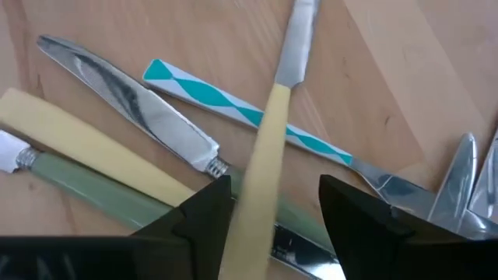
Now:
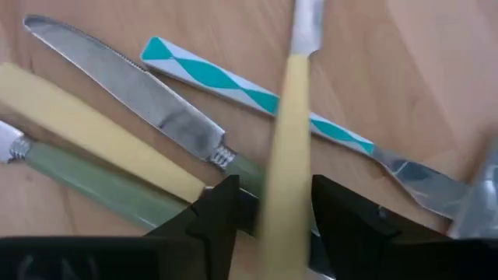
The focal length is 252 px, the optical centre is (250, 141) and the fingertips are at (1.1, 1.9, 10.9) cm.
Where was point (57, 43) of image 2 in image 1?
[68, 63]
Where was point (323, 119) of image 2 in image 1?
[308, 134]
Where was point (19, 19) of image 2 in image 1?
[30, 37]
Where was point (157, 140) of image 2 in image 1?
[157, 152]
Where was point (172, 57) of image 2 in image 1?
[172, 78]
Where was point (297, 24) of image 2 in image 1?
[283, 60]
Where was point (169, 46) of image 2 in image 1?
[169, 67]
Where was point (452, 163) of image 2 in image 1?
[422, 174]
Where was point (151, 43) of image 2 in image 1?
[153, 64]
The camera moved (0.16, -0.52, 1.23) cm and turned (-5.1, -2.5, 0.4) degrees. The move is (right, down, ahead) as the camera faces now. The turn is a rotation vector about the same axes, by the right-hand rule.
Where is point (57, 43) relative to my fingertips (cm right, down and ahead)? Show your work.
In image 1: (68, 63)
Lens distortion: small
Without the rotation = (68, 63) rotated by (5.1, 2.5, -0.4) degrees = (78, 42)
Disparity in x = 78 - 57 = 21 px
Pixels from centre = 78 - 250 = -172 px
Depth = (focal length * move right - pixels from centre * move ahead) / disparity = (252 * 0.16 - (-172) * 1.23) / 21 = (40.32 - (-211.56)) / 21 = 251.88 / 21 = 12.0 cm
Right of the camera = (x - centre x) * depth / focal length = (57 - 250) * 12.0 / 252 = -9.2 cm
Down from the camera = (y - centre y) * depth / focal length = (43 - 141) * 12.0 / 252 = -4.7 cm
Offset = (right, down, depth) - fingertips = (-9.2, -4.7, 12.0) - (1.1, 1.9, 10.9) = (-10.3, -6.6, 1.1) cm
Would closing now pinch that exact spot? no
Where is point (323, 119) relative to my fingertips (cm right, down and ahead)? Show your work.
In image 1: (308, 134)
Lens distortion: small
Without the rotation = (308, 134) rotated by (5.1, 2.5, -0.4) degrees = (320, 111)
Disparity in y = 111 - 119 = -8 px, too small to triangulate
Depth by eye ~ 12.1 cm
Right of the camera = (x - centre x) * depth / focal length = (323 - 250) * 12.1 / 252 = 3.5 cm
Down from the camera = (y - centre y) * depth / focal length = (119 - 141) * 12.1 / 252 = -1.1 cm
Offset = (right, down, depth) - fingertips = (3.5, -1.1, 12.1) - (1.1, 1.9, 10.9) = (2.4, -3.0, 1.2) cm
Would closing now pinch that exact spot? no
